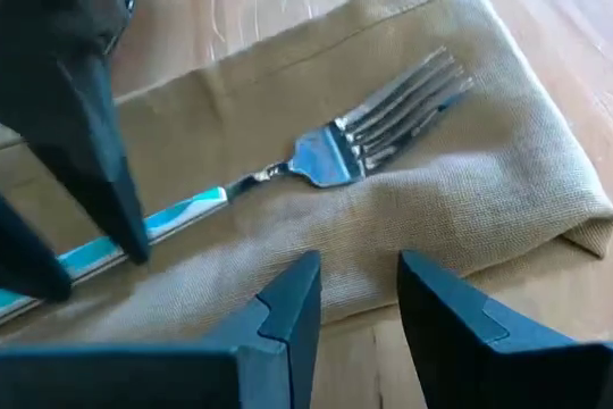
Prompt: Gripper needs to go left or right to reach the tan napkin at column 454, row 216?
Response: Right.

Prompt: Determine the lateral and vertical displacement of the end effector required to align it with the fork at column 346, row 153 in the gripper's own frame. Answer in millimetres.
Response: Left: 4 millimetres / up: 26 millimetres.

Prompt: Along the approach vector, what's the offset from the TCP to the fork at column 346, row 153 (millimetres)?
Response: Approx. 39 millimetres.

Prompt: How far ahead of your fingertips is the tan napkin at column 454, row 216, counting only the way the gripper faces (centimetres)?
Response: Approx. 0.8 centimetres.

